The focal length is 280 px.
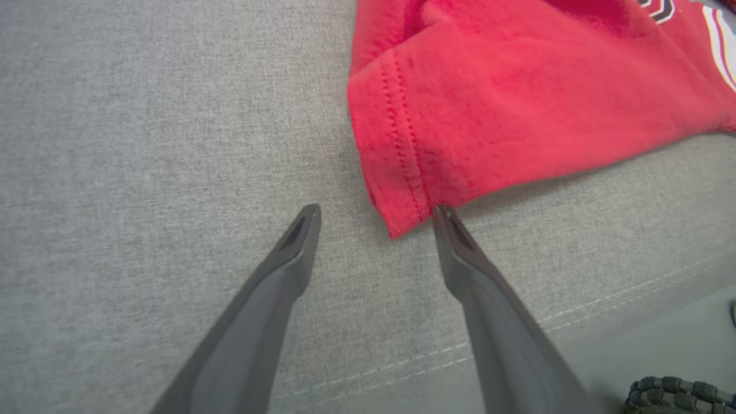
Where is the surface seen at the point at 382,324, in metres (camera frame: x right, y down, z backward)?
(0.006, 0.049, -0.108)

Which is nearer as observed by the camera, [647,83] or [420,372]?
[420,372]

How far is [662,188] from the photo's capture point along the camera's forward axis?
0.501 ft

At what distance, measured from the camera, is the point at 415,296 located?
0.112 m

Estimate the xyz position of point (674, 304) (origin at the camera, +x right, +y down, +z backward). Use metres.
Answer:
(0.165, 0.057, -0.140)

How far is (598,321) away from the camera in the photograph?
0.425 ft

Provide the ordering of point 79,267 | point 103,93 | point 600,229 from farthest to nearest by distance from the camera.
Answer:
point 600,229
point 103,93
point 79,267

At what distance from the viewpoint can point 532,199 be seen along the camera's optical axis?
0.436 feet

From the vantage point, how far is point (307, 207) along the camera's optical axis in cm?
9.9

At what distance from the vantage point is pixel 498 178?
10.7 centimetres

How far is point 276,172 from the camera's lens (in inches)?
4.48

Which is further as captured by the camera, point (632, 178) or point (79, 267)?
point (632, 178)

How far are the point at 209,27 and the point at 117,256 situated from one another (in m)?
0.114

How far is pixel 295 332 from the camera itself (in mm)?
101

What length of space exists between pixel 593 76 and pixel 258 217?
6.26 inches

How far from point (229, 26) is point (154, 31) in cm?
3.5

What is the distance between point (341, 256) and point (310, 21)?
12.6 cm

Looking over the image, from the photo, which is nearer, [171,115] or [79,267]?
[79,267]

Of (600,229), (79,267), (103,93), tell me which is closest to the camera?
(79,267)

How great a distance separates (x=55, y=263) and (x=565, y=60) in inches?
8.44

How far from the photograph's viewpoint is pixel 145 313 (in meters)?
0.093

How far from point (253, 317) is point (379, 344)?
0.061 meters

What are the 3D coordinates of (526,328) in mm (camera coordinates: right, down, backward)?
(35, 29, -61)
